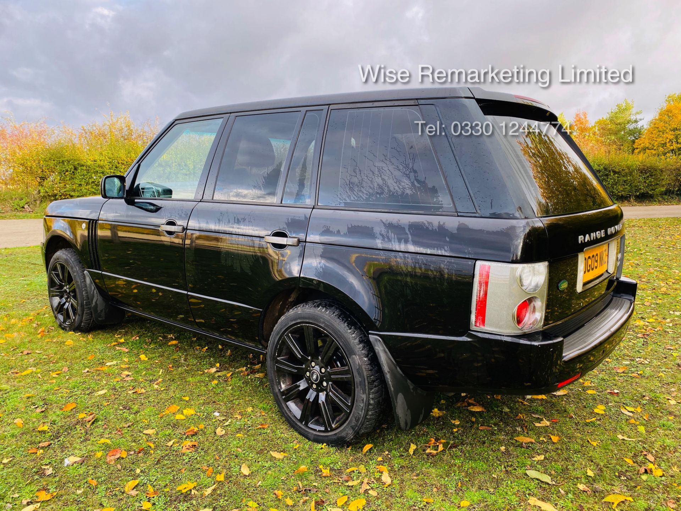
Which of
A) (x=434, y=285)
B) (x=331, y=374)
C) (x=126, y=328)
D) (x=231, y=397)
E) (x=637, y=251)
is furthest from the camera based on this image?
(x=637, y=251)

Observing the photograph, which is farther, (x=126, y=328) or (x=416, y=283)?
(x=126, y=328)

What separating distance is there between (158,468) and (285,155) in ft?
6.35

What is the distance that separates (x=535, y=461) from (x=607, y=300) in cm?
108

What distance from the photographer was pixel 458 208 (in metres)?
2.13

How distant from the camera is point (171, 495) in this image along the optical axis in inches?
89.3

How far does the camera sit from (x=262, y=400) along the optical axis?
317 cm

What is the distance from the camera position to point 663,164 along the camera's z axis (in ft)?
65.0

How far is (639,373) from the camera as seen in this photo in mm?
3596

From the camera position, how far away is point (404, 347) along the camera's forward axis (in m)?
2.28

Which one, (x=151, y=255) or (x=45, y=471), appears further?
(x=151, y=255)

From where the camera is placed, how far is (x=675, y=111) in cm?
3581

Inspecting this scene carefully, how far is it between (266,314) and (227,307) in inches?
11.5

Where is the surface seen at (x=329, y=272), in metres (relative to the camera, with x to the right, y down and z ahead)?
(-0.06, 0.09, 2.45)

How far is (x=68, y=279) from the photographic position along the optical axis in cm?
432

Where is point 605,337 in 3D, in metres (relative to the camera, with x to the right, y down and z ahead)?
(1.40, 0.43, 2.39)

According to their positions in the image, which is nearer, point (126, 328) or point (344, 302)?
point (344, 302)

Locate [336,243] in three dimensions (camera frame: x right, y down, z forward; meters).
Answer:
(-0.02, -0.06, 2.44)

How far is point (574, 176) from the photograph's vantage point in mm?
2568

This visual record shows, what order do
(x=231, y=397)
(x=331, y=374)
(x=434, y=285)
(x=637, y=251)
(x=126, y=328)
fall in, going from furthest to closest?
(x=637, y=251) > (x=126, y=328) > (x=231, y=397) > (x=331, y=374) > (x=434, y=285)

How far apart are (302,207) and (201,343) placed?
7.08 ft

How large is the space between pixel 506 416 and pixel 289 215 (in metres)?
1.92

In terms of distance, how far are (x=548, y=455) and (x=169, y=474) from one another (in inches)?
82.4
